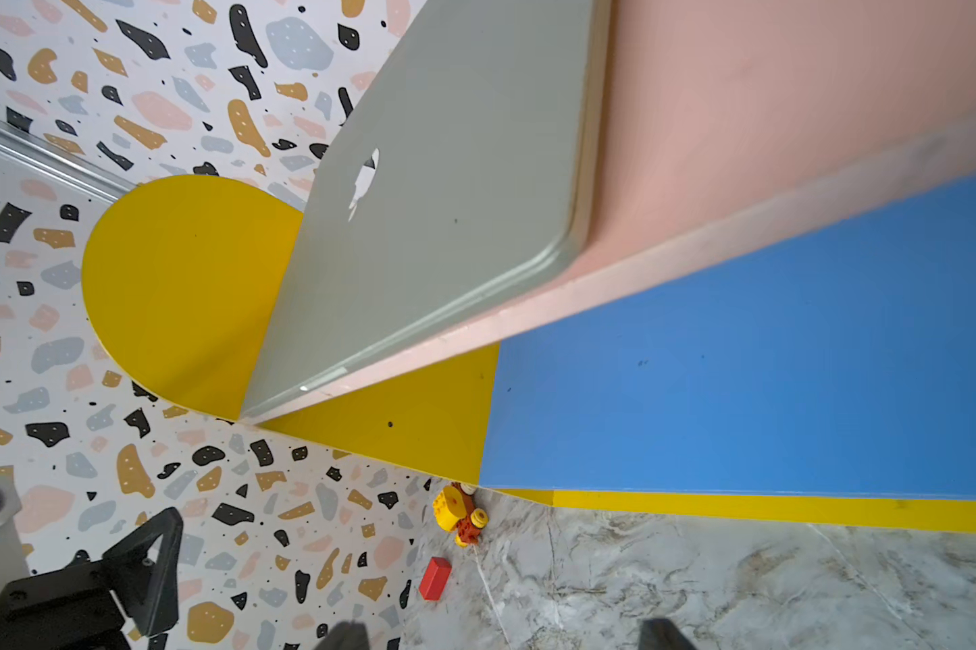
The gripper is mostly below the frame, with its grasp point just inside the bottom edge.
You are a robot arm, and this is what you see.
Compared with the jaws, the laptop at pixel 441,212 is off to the left.
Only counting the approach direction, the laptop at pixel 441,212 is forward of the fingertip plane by 9.5 centimeters.
